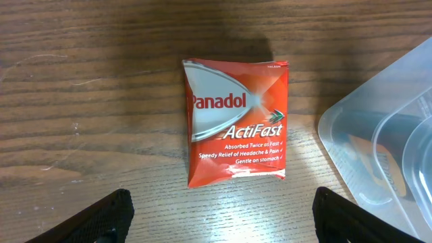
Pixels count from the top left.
What's the left/right, up/down, in/out move that gets the jaws onto the red Panadol sachet at pixel x=235, y=121? A rough figure will do.
Answer:
Right 0 inches, then up 0 inches, then forward 2 inches.
